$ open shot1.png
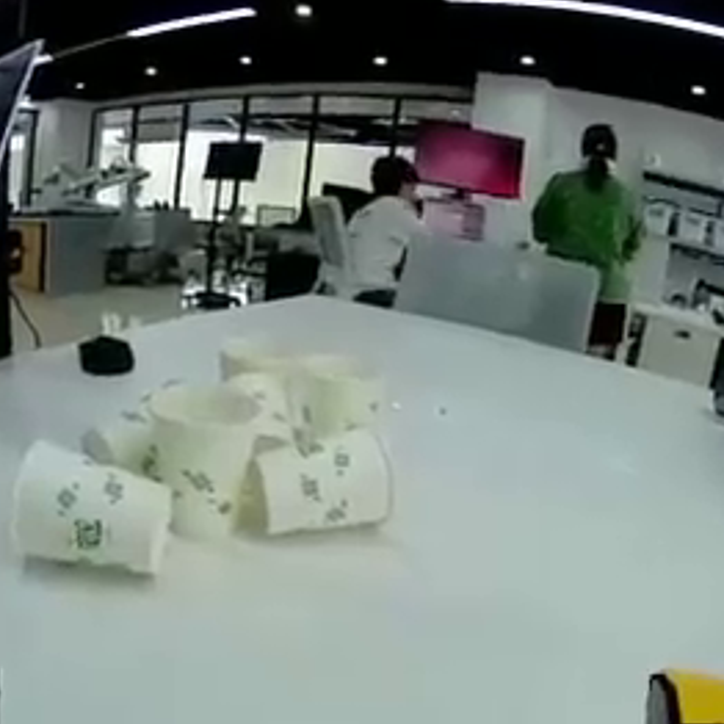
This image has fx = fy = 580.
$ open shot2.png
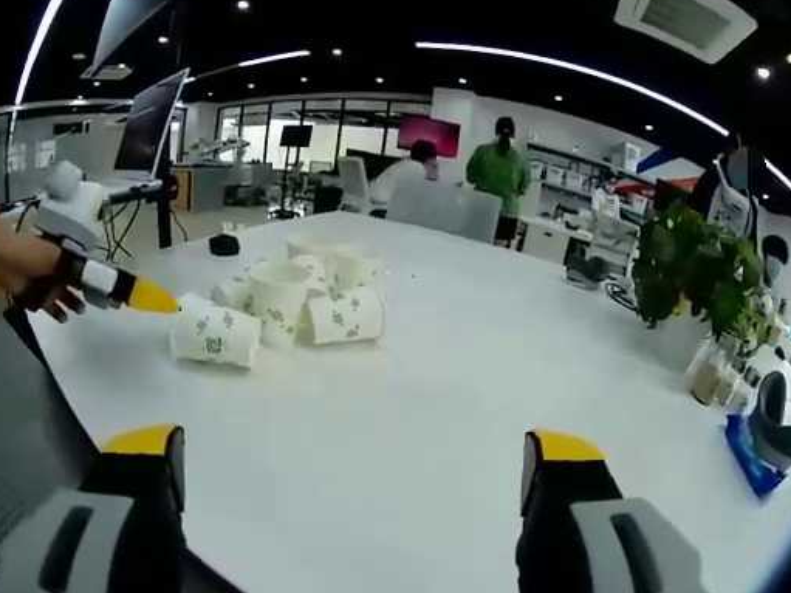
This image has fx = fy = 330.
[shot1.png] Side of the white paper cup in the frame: left.
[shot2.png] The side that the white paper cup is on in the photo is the left.
